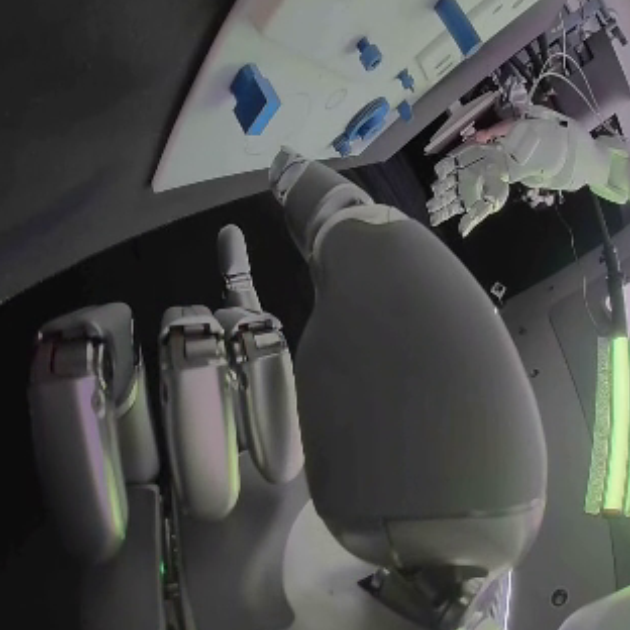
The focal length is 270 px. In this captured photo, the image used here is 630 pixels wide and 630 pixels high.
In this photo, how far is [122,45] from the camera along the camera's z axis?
2.68 inches

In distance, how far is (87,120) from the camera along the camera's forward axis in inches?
3.28

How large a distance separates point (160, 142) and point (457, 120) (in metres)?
1.70

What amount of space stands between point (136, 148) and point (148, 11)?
0.07 m

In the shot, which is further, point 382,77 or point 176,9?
point 382,77

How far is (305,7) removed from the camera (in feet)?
0.28

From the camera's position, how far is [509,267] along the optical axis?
7.873 ft

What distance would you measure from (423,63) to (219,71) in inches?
9.22

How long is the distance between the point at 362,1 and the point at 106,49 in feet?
0.39

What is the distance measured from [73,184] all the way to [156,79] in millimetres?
67

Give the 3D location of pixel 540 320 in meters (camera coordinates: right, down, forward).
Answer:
(1.987, 0.085, 1.936)

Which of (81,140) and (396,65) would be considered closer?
(81,140)

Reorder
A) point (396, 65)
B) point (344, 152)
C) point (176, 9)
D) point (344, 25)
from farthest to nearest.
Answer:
1. point (344, 152)
2. point (396, 65)
3. point (344, 25)
4. point (176, 9)

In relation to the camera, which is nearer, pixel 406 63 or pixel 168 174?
pixel 168 174

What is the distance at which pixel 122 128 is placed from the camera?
10.3cm

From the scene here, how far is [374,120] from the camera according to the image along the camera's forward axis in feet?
0.92

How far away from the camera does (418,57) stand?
218 mm

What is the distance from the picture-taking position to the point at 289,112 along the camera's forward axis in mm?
184

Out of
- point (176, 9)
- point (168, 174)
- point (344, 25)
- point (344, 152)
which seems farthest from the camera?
point (344, 152)

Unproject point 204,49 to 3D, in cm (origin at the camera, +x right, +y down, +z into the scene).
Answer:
(-5.3, -10.0, 9.8)

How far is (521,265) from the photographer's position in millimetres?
2317

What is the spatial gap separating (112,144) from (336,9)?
12.6cm

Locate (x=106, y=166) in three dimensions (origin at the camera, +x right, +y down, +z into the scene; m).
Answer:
(-0.117, -0.064, 0.115)
